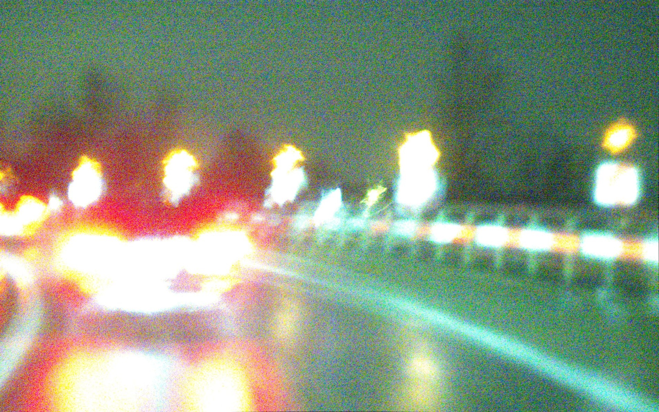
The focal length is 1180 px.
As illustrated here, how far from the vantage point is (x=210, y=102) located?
3916 centimetres

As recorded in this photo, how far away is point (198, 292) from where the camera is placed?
1099 cm

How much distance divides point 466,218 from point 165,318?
1433 centimetres

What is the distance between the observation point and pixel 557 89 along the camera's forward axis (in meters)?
17.1

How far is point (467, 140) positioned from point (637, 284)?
30.2ft

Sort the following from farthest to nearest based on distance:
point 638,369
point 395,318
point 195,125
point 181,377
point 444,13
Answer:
point 195,125 → point 444,13 → point 395,318 → point 638,369 → point 181,377

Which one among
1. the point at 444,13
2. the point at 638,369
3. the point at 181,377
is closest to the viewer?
the point at 181,377

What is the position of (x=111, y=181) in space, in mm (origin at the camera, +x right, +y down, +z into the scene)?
(-8438, -791, 45971)

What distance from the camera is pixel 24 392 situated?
9649 mm

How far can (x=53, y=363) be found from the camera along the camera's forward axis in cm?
1098

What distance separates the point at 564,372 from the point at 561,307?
6347 mm

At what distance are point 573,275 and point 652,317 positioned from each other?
4.43ft

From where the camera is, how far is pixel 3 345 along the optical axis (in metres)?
12.2

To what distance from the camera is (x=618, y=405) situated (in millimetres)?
8794

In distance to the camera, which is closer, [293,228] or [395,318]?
[395,318]

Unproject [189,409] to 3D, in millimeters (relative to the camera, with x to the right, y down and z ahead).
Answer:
(-1064, 1601, 9120)

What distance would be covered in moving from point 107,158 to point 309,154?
16040 millimetres

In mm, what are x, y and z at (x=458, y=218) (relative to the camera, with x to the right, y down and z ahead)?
(2729, 352, 24531)

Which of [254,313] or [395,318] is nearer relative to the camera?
[254,313]

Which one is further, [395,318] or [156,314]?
[395,318]

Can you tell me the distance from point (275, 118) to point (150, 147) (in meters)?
8.38

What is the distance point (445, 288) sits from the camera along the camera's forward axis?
20.9 metres

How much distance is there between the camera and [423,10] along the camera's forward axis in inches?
959
